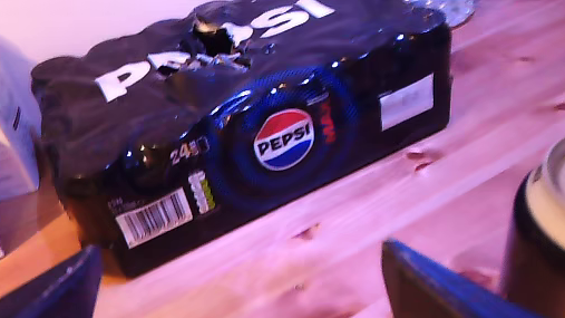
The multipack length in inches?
14.8
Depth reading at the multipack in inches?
16.7
